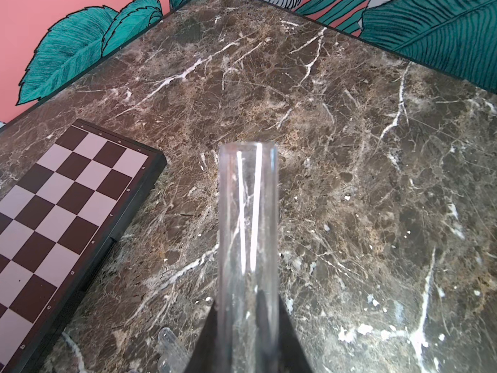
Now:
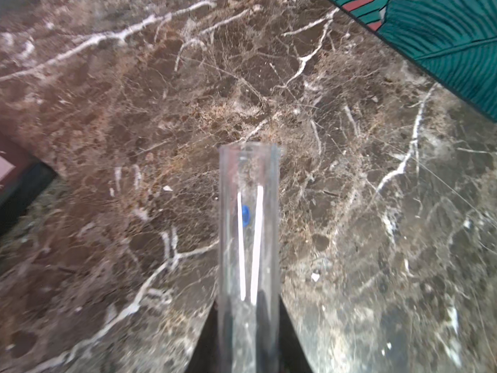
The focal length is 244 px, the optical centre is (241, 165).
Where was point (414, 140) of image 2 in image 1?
[401, 102]
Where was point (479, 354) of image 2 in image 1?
[477, 230]
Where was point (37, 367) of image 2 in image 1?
[184, 268]
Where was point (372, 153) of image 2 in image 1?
[371, 116]
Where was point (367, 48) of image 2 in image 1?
[353, 49]
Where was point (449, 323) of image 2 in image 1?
[451, 213]
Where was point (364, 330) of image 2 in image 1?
[389, 225]
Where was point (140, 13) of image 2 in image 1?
[191, 59]
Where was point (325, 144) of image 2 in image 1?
[336, 116]
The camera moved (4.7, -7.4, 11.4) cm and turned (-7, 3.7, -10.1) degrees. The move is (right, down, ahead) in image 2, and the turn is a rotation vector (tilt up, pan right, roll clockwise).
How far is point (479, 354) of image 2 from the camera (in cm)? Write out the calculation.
Same point in image 1: (477, 230)
Lens distortion: small, but non-square pixels can throw off triangulation
Depth by eye ≈ 21.9 cm
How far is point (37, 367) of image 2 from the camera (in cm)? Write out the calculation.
Same point in image 1: (184, 268)
Lens distortion: small, but non-square pixels can throw off triangulation
Depth by eye ≈ 17.4 cm
